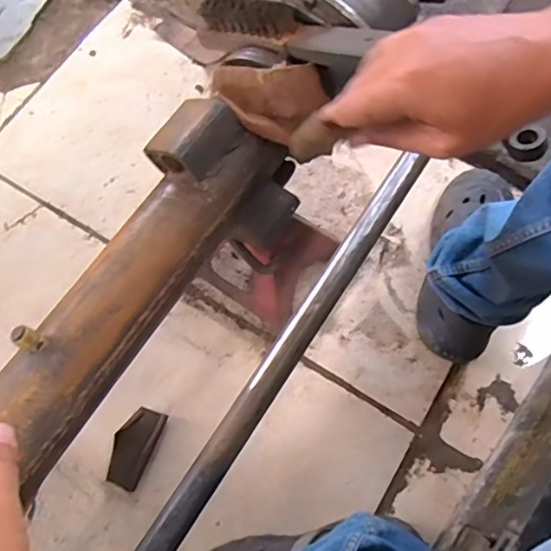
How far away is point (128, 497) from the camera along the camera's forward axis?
26.47 inches

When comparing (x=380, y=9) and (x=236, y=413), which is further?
(x=380, y=9)

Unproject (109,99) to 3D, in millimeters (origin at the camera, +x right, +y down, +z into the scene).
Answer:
(-277, -294, 883)

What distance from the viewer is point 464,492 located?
660 mm

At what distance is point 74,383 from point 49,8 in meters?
0.851

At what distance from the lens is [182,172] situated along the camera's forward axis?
451 millimetres

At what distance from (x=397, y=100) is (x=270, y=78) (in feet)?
0.642

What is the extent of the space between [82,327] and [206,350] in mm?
342

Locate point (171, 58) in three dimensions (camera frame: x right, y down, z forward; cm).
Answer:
(-17.9, -37.4, 91.2)

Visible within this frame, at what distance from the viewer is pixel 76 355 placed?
0.401 metres

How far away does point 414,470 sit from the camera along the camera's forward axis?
26.60 inches

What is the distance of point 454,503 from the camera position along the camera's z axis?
659 mm

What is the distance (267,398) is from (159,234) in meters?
0.166

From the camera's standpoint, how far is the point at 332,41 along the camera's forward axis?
437mm

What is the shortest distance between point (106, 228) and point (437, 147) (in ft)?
2.052

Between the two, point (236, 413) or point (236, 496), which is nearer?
point (236, 413)

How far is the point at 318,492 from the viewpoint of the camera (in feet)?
2.203

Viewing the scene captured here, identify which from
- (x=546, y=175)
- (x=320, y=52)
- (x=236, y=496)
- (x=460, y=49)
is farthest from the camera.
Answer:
(x=236, y=496)

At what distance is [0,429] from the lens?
0.902 feet

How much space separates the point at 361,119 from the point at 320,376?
1.557ft

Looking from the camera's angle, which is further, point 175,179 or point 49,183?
point 49,183

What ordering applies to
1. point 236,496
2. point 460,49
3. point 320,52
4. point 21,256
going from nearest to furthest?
point 460,49
point 320,52
point 236,496
point 21,256

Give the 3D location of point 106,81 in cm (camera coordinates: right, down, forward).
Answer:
(-28.7, -33.0, 89.7)
